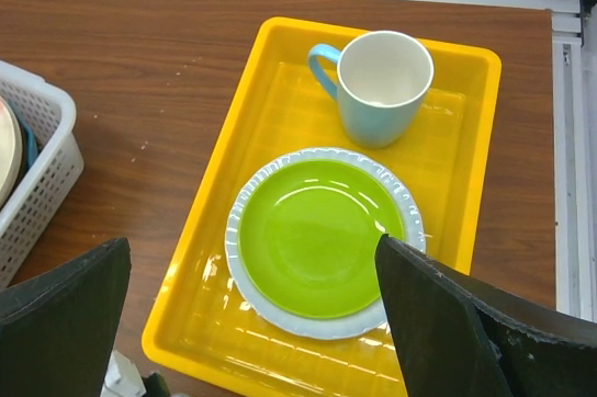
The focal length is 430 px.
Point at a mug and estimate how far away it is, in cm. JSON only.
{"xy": [384, 66], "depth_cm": 41.0}
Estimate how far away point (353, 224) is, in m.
0.412
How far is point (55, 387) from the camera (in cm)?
9.5
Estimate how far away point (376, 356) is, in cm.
38.8
